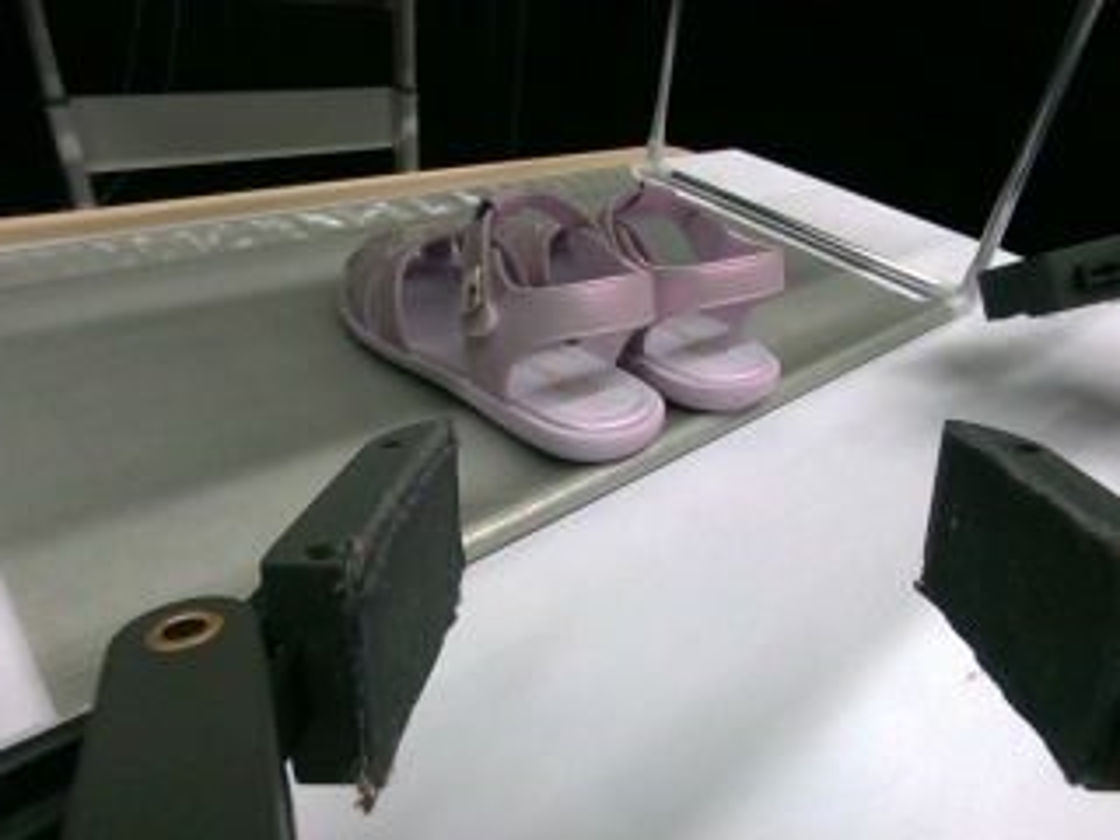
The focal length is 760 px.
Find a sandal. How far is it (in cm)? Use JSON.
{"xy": [509, 327], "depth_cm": 25.1}
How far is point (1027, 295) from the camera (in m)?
0.300
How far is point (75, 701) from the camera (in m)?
0.173
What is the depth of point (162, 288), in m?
0.332
